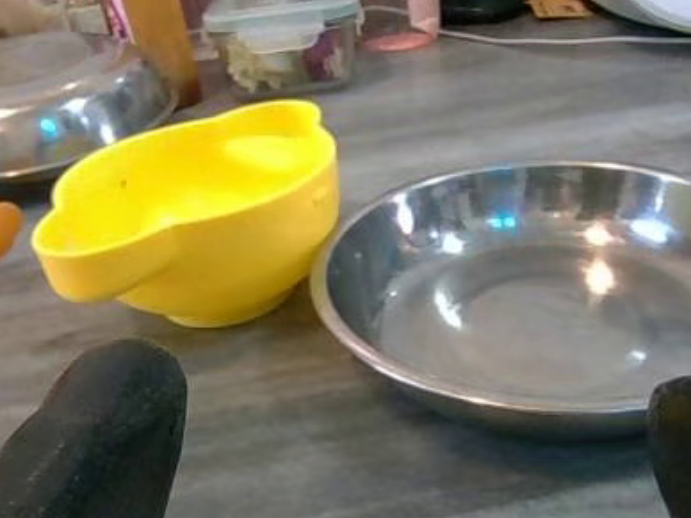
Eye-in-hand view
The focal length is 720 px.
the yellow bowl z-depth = 22.9 centimetres
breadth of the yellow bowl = 10.3 centimetres
